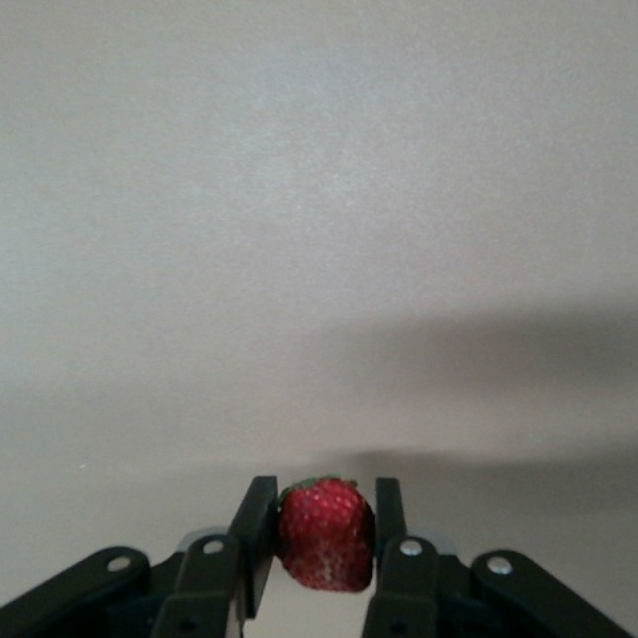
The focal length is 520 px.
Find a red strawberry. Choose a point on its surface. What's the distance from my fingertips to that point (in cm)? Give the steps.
Where the fingertips would meet: pixel (328, 508), depth ≈ 16.4 cm
Red strawberry: pixel (324, 544), depth ≈ 14.1 cm
Ahead = object depth - fingertip depth = 14.1 - 16.4 = -2.3 cm
Right of the fingertips ≈ 0.1 cm
Down from the fingertips ≈ 0.2 cm
Straight-line distance = √(ahead² + right² + down²) = √((-2.3)² + 0.1² + 0.2²) = 2.3 cm
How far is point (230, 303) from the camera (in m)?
0.20
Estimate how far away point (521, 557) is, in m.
0.11
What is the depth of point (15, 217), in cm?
21.7
